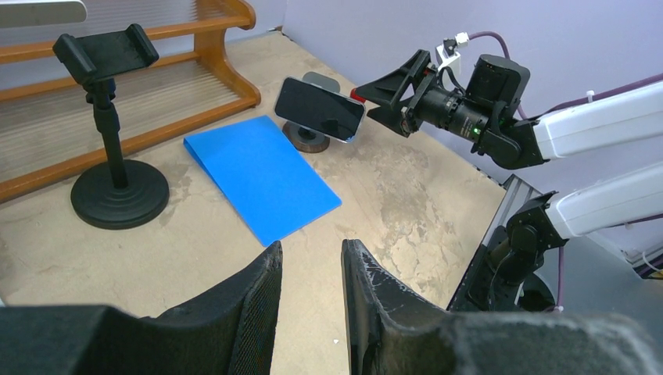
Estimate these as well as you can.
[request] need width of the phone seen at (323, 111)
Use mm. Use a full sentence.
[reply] The width across the phone seen at (323, 111) works out to 73 mm.
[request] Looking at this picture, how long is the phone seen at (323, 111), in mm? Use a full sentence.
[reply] Tip to tip, the phone seen at (323, 111) measures about 144 mm.
